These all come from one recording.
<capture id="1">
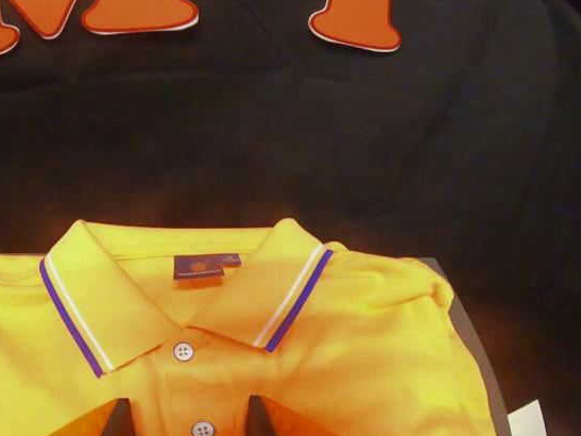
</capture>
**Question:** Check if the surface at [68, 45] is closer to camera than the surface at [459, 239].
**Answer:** yes

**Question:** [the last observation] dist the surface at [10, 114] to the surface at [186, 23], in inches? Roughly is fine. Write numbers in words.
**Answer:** thirteen inches

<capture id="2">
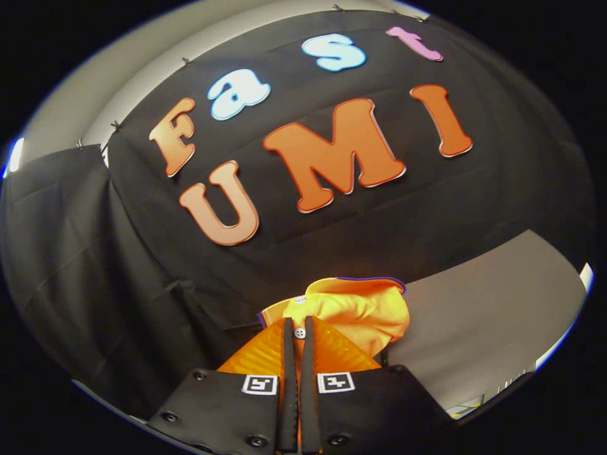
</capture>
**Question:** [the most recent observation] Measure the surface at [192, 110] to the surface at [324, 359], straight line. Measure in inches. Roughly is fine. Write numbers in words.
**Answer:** thirty-six inches

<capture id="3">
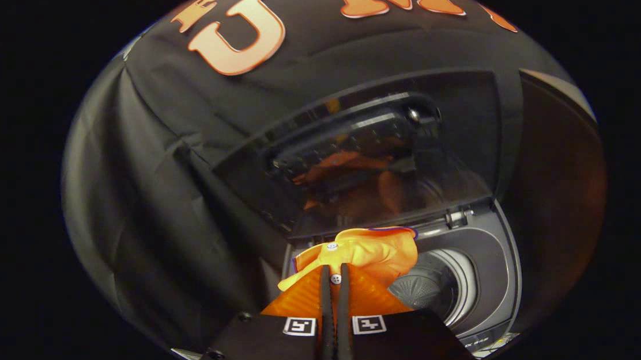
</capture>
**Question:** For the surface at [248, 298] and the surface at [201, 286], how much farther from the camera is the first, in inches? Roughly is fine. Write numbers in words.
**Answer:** four inches

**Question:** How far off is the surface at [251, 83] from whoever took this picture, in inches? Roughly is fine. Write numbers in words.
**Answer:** eighteen inches

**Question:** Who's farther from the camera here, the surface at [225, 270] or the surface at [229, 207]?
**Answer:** the surface at [229, 207]

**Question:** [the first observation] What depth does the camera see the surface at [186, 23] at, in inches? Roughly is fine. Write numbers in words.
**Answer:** sixteen inches

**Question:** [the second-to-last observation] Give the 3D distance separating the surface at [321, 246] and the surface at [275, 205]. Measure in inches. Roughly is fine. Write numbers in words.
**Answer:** nine inches

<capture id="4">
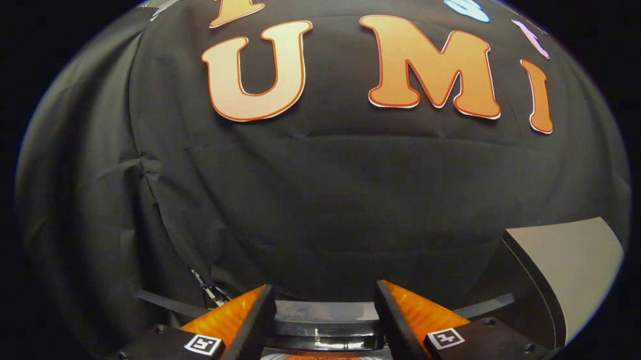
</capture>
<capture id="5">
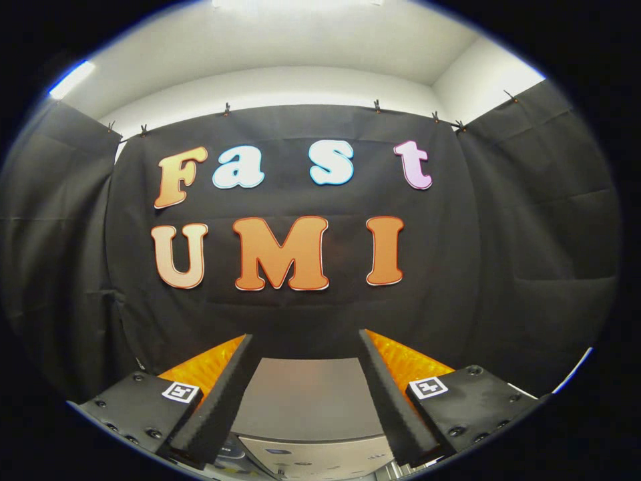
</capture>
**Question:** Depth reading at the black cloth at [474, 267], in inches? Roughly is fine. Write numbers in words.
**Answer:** thirty-five inches

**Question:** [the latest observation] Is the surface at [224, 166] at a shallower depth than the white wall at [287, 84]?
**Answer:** yes

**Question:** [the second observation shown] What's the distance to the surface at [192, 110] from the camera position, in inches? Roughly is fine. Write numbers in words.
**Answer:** twenty-three inches

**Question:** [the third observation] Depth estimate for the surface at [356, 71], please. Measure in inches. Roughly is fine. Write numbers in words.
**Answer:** sixteen inches

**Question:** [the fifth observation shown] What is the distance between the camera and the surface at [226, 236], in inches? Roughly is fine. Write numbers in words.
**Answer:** thirty-two inches

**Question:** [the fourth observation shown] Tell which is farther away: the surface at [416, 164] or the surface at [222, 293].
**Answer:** the surface at [222, 293]

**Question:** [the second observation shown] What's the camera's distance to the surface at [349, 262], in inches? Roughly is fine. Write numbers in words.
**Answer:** twenty-nine inches

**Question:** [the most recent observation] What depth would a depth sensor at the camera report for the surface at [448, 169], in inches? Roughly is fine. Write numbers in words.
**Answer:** thirty-seven inches

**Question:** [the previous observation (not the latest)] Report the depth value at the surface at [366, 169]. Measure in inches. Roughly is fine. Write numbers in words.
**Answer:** twenty inches

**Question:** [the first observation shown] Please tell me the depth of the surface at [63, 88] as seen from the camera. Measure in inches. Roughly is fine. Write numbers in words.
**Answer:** sixteen inches

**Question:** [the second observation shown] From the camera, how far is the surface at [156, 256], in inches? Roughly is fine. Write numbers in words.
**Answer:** thirty inches

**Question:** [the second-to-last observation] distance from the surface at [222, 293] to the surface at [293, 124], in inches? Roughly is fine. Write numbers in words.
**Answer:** thirty-three inches

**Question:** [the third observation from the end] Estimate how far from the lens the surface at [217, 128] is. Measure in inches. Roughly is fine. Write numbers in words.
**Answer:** twenty-three inches

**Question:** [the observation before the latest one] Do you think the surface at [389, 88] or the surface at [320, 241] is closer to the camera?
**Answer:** the surface at [389, 88]

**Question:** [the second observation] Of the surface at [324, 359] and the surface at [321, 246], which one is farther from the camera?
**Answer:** the surface at [321, 246]

